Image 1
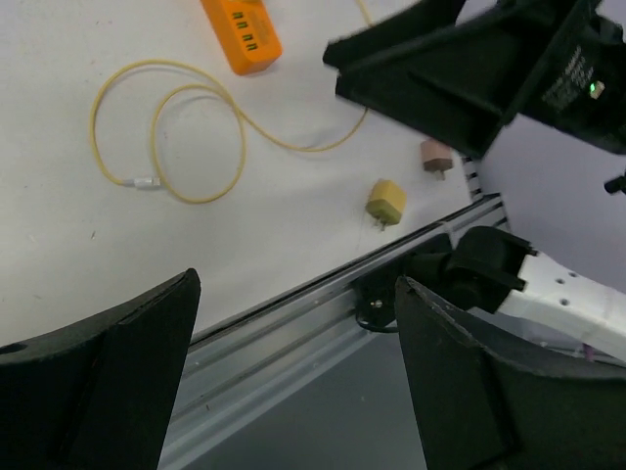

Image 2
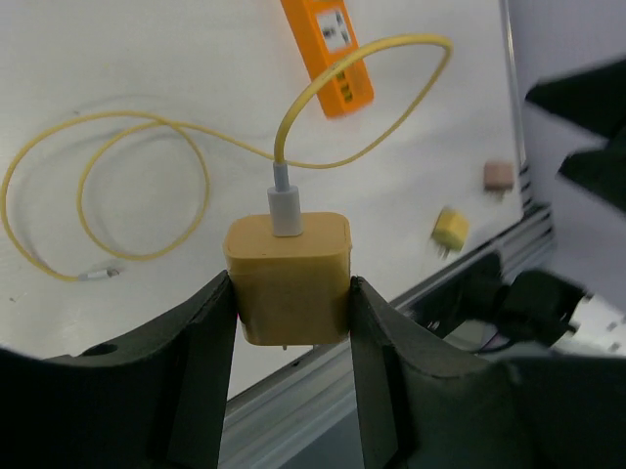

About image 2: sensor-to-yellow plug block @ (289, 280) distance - 12.4 cm
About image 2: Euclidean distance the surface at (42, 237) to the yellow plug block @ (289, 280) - 24.5 cm
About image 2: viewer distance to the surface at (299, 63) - 38.9 cm
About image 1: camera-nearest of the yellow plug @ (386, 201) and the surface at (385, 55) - The surface at (385, 55)
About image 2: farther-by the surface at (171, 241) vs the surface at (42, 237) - 5.3 cm
